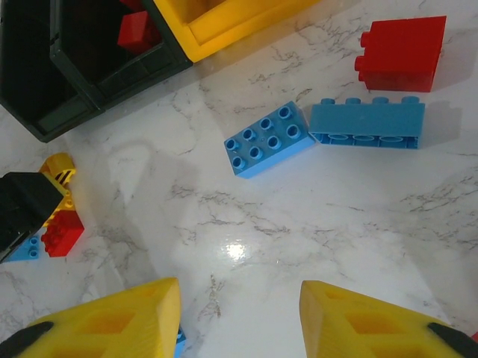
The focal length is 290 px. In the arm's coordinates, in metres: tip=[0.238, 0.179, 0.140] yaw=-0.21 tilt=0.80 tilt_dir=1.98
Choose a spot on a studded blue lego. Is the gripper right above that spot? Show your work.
Studded blue lego: pixel (28, 250)
Where the gripper would land: (337, 265)
Error right in the picture ≈ -0.387 m
Error up in the picture ≈ 0.003 m
Picture right, in the arm's axes = (cos(yaw), sin(yaw)) = (cos(-0.21), sin(-0.21)) = (0.978, -0.208)
Picture up, in the arm's axes = (-sin(yaw), cos(yaw)) = (0.208, 0.978)
Move = error right × picture right + error up × picture up = -0.387 × (0.978, -0.208) + 0.003 × (0.208, 0.978) = (-0.378, 0.083) m
New position = tip + move = (0.238, 0.179) + (-0.378, 0.083) = (-0.140, 0.262) m
Distance to move = √((-0.378)² + 0.083²) = 0.387 m
Lined up (within 0.02 m)? 0.387 ≥ 0.02, so no
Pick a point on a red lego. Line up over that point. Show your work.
Red lego: pixel (399, 61)
Where the gripper would land: (337, 265)
Error right in the picture ≈ 0.051 m
Error up in the picture ≈ 0.118 m
Picture right, in the arm's axes = (cos(yaw), sin(yaw)) = (cos(-0.21), sin(-0.21)) = (0.978, -0.208)
Picture up, in the arm's axes = (-sin(yaw), cos(yaw)) = (0.208, 0.978)
Move = error right × picture right + error up × picture up = 0.051 × (0.978, -0.208) + 0.118 × (0.208, 0.978) = (0.074, 0.105) m
New position = tip + move = (0.238, 0.179) + (0.074, 0.105) = (0.312, 0.284) m
Distance to move = √(0.074² + 0.105²) = 0.128 m
Lined up before the move (within 0.02 m)? 0.128 ≥ 0.02, so no
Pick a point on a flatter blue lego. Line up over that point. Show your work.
Flatter blue lego: pixel (379, 123)
Where the gripper would land: (337, 265)
Error right in the picture ≈ 0.037 m
Error up in the picture ≈ 0.084 m
Picture right, in the arm's axes = (cos(yaw), sin(yaw)) = (cos(-0.21), sin(-0.21)) = (0.978, -0.208)
Picture up, in the arm's axes = (-sin(yaw), cos(yaw)) = (0.208, 0.978)
Move = error right × picture right + error up × picture up = 0.037 × (0.978, -0.208) + 0.084 × (0.208, 0.978) = (0.054, 0.074) m
New position = tip + move = (0.238, 0.179) + (0.054, 0.074) = (0.292, 0.253) m
Distance to move = √(0.054² + 0.074²) = 0.092 m
Lined up before the move (within 0.02 m)? 0.092 ≥ 0.02, so no
